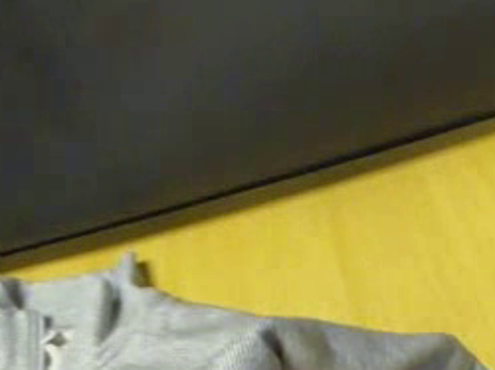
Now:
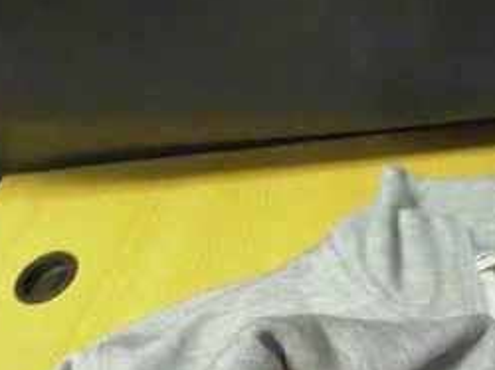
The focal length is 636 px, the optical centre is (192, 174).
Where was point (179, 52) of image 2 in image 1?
out of view
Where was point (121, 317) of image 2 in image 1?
out of view
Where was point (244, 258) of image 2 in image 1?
out of view
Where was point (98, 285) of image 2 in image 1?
out of view
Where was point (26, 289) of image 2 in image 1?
out of view
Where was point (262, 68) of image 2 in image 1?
out of view
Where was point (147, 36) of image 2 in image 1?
out of view
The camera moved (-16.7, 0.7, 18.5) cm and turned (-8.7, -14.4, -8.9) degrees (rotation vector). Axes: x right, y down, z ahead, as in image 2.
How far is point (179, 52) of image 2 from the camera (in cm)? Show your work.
Match in image 1: out of view, so can't triangulate
Depth ≈ 41.5 cm
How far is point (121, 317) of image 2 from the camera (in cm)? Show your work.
Match in image 1: out of view, so can't triangulate
Depth ≈ 41.1 cm
